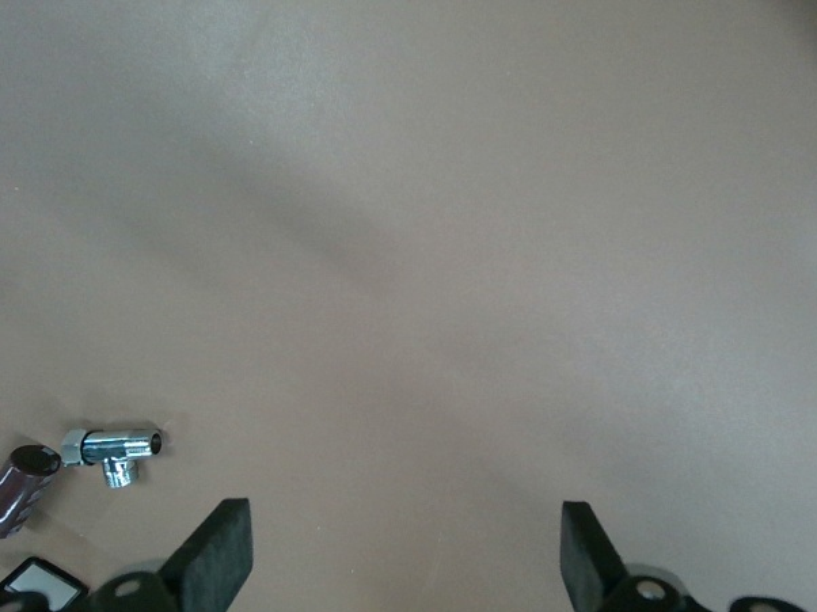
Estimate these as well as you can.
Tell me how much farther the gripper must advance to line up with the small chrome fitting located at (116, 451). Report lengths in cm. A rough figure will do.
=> 18 cm
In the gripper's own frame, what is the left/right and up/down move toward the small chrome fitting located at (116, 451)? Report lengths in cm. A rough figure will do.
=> 21 cm left, then 3 cm down
